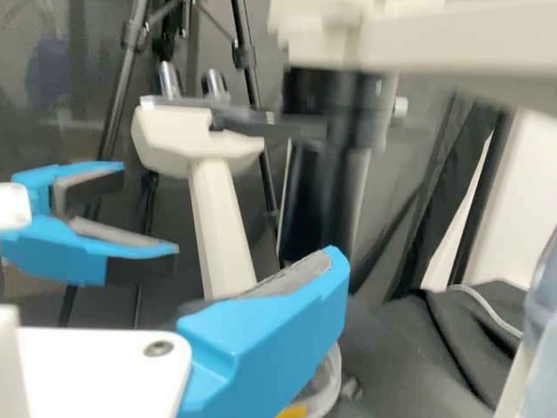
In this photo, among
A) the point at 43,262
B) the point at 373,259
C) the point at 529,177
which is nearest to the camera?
the point at 43,262

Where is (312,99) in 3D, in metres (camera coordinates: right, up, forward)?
(0.017, 0.054, 0.189)

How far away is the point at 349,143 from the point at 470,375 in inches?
18.04

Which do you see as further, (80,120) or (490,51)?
(80,120)

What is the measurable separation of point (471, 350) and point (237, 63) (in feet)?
1.84

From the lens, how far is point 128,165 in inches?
30.07

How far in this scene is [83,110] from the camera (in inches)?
27.82

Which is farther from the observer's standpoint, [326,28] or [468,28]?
[326,28]

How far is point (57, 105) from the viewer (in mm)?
690

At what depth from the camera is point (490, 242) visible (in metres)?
0.82

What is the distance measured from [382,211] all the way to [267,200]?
31.7 centimetres

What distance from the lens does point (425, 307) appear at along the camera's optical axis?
670 millimetres

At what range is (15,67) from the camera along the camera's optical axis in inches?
25.42

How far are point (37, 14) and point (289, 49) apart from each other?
0.63 m

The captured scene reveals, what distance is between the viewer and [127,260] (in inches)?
10.24

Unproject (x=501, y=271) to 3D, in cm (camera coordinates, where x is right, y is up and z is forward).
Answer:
(46.1, -13.0, 79.9)

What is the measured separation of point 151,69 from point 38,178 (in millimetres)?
426

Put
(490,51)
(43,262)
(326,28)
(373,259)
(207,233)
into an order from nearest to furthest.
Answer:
(490,51)
(326,28)
(43,262)
(207,233)
(373,259)

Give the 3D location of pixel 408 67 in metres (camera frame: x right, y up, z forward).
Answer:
(0.048, 0.052, 0.141)

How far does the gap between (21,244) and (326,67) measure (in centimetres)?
22.3

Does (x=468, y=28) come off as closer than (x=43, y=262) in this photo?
Yes

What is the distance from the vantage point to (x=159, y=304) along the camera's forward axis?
0.94 m

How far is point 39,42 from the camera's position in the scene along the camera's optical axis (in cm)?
64.0
